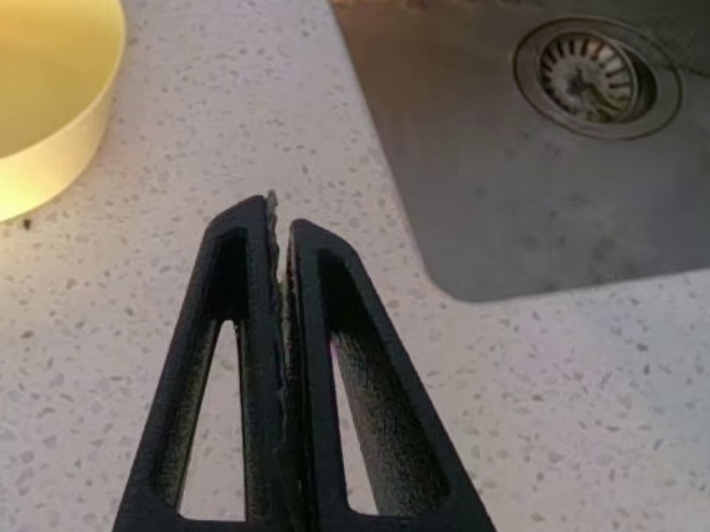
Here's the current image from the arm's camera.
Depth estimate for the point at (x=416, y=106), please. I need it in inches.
25.9 in
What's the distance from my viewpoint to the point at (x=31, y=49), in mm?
360 mm
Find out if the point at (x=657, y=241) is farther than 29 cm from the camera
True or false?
True
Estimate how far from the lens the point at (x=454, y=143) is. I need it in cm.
64.4 cm
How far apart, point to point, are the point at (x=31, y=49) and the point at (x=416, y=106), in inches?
13.4 in
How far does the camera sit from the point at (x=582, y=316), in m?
0.341 m
